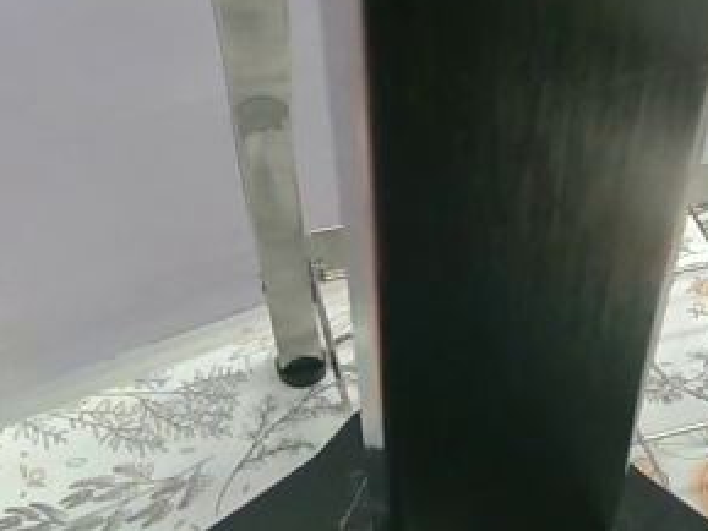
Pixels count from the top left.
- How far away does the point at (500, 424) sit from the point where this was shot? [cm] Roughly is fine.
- 7 cm
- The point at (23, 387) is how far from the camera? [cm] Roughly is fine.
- 47 cm
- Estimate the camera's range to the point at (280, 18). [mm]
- 280 mm
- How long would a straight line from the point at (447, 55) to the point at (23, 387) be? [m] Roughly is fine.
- 0.45 m
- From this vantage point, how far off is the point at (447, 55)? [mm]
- 48 mm
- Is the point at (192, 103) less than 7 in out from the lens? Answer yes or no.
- no
